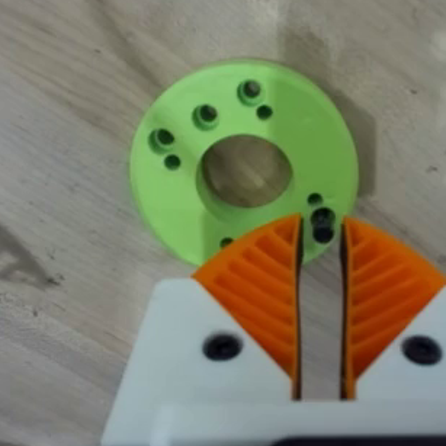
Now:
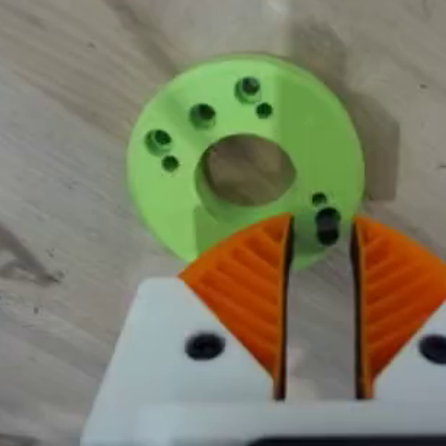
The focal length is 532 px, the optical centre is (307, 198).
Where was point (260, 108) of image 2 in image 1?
[261, 110]
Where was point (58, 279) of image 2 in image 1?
[58, 282]
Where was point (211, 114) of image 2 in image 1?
[213, 115]
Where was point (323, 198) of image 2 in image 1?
[318, 198]
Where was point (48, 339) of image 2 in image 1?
[46, 342]
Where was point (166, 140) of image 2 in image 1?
[169, 140]
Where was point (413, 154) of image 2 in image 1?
[404, 157]
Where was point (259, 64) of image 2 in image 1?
[259, 68]
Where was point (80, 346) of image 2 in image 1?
[78, 350]
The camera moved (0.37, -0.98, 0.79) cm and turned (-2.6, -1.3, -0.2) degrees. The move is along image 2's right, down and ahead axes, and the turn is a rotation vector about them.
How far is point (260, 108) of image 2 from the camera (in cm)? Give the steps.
Match in image 1: (261, 110)
Lens distortion: small
Corrected for the turn = (261, 110) rotated by (2.6, 1.3, 0.2) degrees = (273, 85)
Disparity in y = 85 - 108 = -23 px
Pixels from centre = 85 - 198 = -113 px
Depth = (focal length * move down - pixels from centre * move ahead) / disparity = (532 * (-0.98) - (-113) * 0.79) / (-23) = (-521.36 - (-89.27)) / (-23) = -432.09 / (-23) = 18.8 cm
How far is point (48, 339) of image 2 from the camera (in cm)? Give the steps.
Match in image 1: (46, 342)
Lens distortion: small
Corrected for the turn = (46, 342) rotated by (2.6, 1.3, 0.2) degrees = (63, 314)
Disparity in y = 314 - 339 = -25 px
Pixels from centre = 314 - 198 = 116 px
Depth = (focal length * move down - pixels from centre * move ahead) / disparity = (532 * (-0.98) - 116 * 0.79) / (-25) = (-521.36 - 91.64) / (-25) = -613 / (-25) = 24.5 cm
